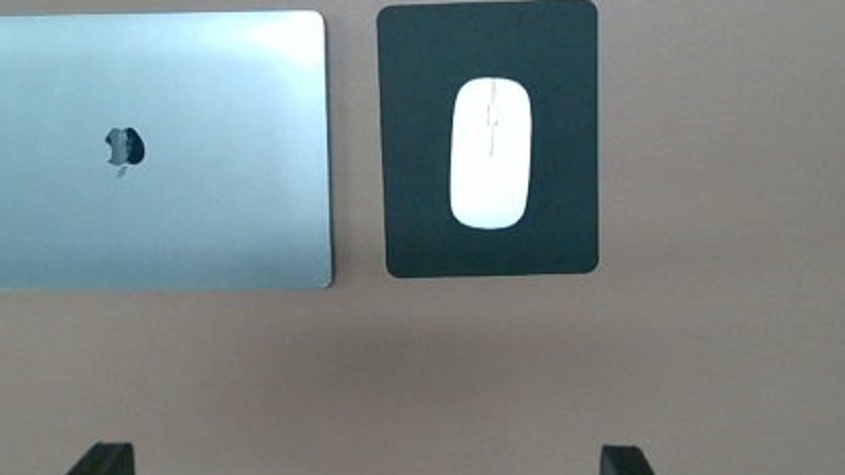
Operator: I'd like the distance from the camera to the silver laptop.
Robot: ~594 millimeters
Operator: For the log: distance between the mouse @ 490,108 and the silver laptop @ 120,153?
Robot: ~281 millimeters
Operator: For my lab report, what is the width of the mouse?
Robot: ~60 millimeters
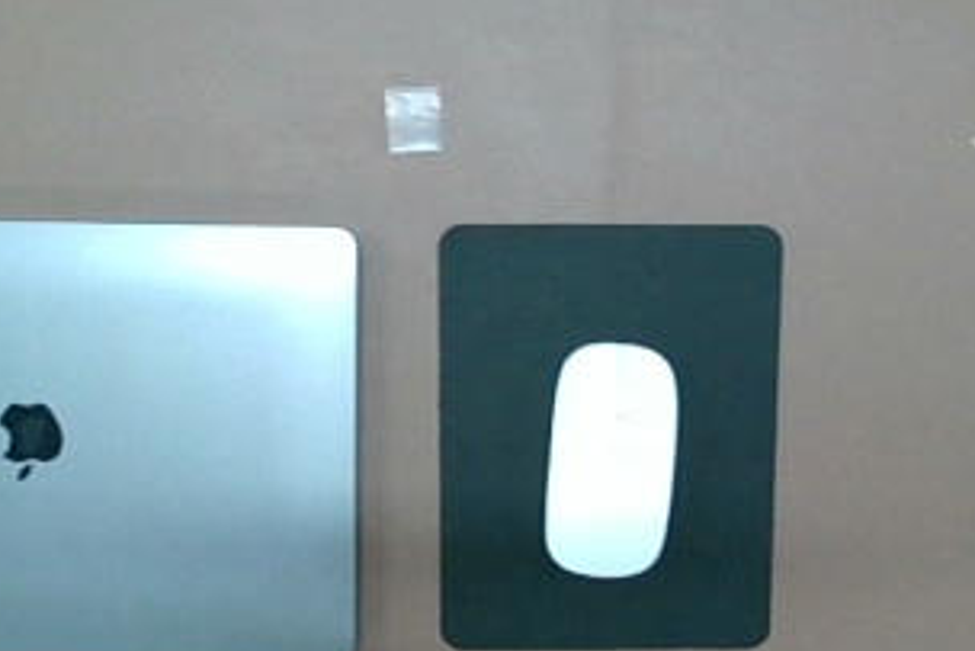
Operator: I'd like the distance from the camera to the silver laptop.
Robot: ~588 millimeters
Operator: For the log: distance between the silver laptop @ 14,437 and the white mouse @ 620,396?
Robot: ~289 millimeters
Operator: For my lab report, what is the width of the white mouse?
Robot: ~61 millimeters
